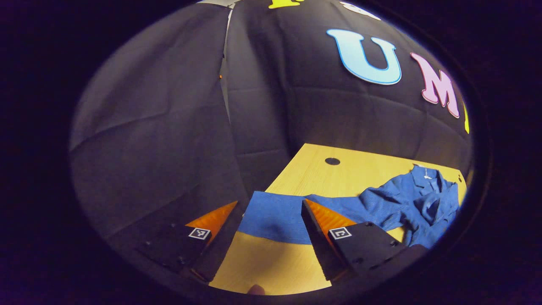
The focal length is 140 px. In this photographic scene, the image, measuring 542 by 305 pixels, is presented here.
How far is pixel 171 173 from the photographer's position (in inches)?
16.83

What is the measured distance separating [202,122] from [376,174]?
2.157ft

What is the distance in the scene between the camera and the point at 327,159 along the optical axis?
424mm

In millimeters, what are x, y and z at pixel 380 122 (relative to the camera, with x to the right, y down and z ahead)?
(446, -153, 407)

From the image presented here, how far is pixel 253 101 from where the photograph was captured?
0.551 m

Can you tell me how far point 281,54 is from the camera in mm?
439

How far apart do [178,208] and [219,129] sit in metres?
0.433

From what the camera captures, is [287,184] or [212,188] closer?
[287,184]

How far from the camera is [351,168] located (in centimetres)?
35.6

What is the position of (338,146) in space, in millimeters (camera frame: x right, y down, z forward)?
(301, -44, 548)

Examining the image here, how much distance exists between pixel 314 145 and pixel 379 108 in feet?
1.150

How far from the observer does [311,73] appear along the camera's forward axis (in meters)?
0.444

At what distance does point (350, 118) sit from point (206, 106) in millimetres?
600

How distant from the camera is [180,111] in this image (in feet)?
1.364

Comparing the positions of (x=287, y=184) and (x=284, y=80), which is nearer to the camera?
(x=287, y=184)

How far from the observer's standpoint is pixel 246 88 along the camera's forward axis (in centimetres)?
52.2

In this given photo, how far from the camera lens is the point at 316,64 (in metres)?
0.409

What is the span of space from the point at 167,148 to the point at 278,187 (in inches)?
17.44

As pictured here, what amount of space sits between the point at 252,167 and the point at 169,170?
15.83 inches

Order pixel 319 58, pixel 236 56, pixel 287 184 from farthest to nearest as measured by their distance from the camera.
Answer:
pixel 236 56 > pixel 319 58 > pixel 287 184

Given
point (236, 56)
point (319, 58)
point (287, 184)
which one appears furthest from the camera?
point (236, 56)

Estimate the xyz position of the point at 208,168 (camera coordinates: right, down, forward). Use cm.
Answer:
(-27.2, 6.5, 54.3)

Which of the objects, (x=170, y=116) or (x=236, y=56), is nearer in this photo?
(x=170, y=116)
